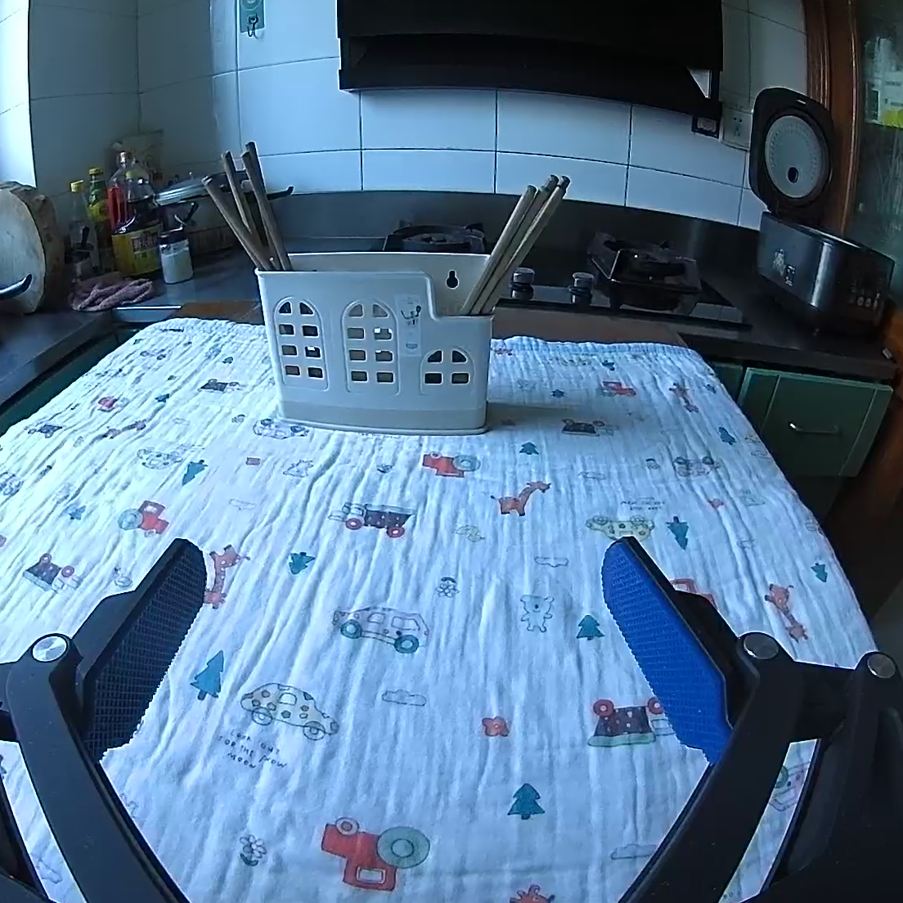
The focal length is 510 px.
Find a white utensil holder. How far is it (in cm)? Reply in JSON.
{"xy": [367, 339], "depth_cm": 40.3}
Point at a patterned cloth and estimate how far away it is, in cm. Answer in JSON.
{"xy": [403, 701], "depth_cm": 22.4}
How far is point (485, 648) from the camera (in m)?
0.250
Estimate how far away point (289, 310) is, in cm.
40.6
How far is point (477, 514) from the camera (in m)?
0.344
